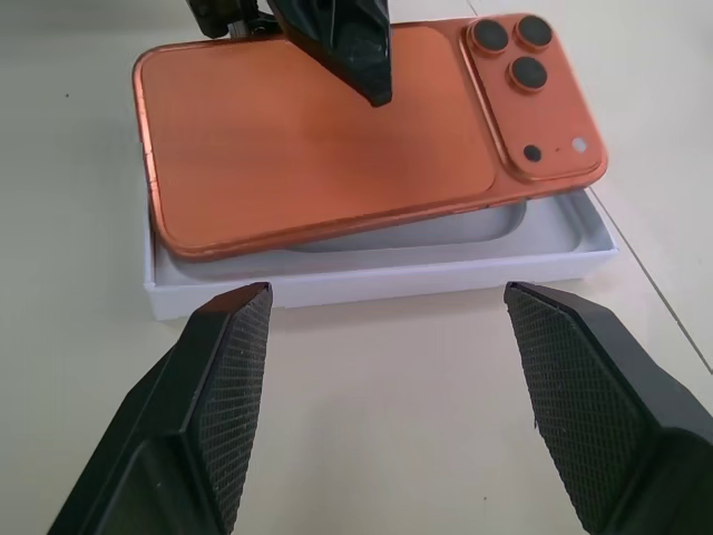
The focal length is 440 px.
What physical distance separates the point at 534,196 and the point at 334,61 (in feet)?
0.309

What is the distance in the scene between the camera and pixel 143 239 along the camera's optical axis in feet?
0.530

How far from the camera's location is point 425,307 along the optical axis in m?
0.175

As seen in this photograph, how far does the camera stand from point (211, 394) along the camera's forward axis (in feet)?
0.207

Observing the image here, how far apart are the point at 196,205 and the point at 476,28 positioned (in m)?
0.134

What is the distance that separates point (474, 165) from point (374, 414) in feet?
0.316

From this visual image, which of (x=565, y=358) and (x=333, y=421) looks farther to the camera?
(x=333, y=421)

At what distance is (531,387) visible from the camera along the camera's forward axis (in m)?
0.089

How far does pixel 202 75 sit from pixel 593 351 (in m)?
0.147

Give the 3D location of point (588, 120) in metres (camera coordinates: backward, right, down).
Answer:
(-0.181, 0.099, -0.060)

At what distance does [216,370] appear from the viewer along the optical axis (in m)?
0.066

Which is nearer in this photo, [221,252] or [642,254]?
[221,252]

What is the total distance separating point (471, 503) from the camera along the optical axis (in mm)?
134

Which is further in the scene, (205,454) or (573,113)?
(573,113)

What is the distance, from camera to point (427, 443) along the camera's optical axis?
0.143m

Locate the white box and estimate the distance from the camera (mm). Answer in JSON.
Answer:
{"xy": [379, 268], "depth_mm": 179}

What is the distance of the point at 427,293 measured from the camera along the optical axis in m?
0.178

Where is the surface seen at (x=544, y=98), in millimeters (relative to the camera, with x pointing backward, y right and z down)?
(-180, 80, -69)
